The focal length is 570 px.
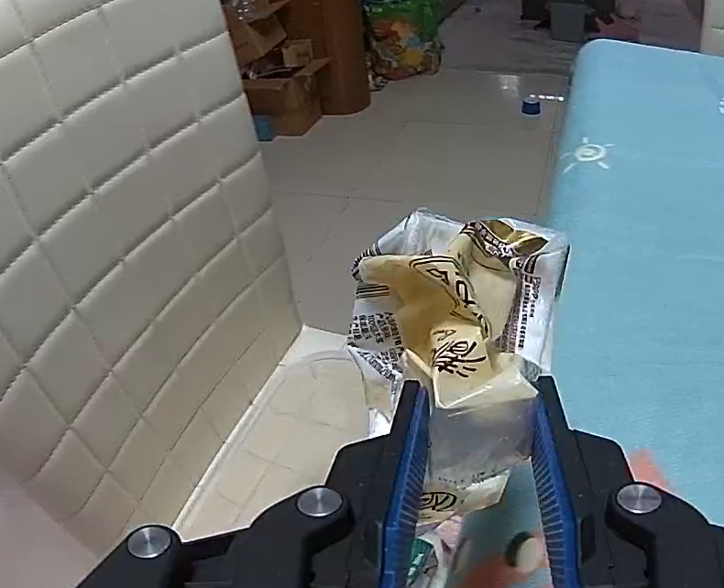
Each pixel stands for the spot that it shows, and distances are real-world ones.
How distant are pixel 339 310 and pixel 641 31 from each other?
278.2cm

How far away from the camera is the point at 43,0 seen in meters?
0.33

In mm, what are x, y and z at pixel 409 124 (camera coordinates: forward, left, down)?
(2148, -174, -668)

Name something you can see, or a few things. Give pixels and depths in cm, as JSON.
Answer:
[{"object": "white chair", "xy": [48, 199], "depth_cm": 36.7}, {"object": "yellow wrapper", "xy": [455, 327], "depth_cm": 12.1}]

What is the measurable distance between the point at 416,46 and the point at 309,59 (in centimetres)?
59.7

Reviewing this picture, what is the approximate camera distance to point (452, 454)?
0.11m

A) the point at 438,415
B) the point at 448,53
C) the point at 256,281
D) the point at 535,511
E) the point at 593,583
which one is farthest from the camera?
the point at 448,53

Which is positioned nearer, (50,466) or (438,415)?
(438,415)

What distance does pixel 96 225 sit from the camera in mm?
411

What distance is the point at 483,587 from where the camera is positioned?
6.73 inches

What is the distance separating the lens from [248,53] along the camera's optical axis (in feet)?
6.67

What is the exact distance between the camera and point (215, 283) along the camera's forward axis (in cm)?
54.7

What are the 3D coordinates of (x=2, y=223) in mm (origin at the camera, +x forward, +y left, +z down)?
(333, 255, -42)

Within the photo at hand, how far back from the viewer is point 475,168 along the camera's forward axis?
6.021ft

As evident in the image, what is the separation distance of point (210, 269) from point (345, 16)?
1.89m

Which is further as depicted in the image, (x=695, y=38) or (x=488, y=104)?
(x=695, y=38)

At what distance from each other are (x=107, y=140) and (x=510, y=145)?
5.720ft

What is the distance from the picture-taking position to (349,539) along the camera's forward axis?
0.250 ft
